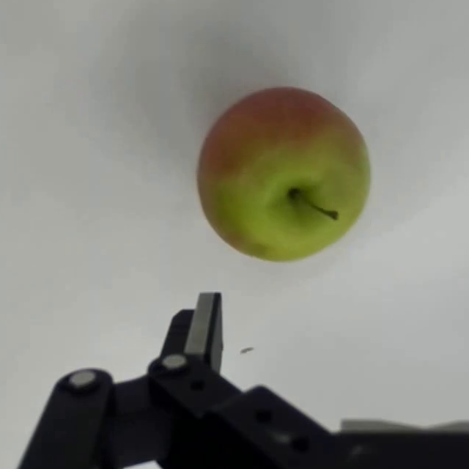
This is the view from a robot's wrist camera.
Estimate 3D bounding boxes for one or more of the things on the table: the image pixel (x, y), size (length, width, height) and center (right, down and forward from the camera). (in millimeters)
1. red and green apple: [283, 173], [60, 54, 63], [15, -30, 198] mm

